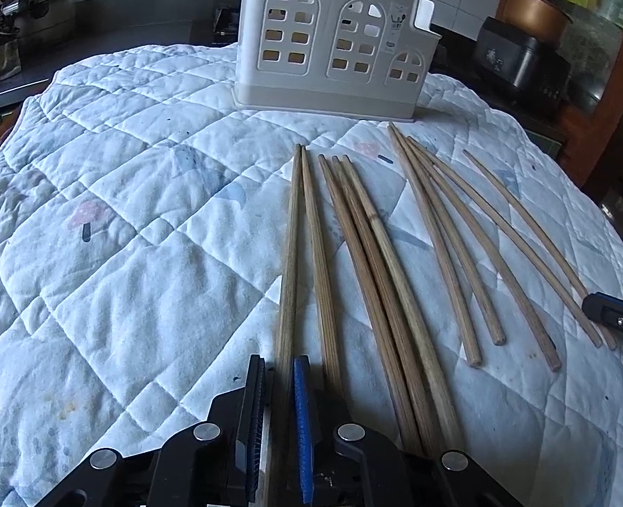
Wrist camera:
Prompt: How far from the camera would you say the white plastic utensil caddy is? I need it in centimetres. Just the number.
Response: 26

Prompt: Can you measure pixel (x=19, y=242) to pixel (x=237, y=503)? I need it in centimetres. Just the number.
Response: 18

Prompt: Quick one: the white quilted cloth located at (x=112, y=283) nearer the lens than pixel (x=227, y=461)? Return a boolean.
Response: False

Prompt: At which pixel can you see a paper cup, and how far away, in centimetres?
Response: Not visible.

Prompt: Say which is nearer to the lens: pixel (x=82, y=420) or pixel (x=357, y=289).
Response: pixel (x=82, y=420)

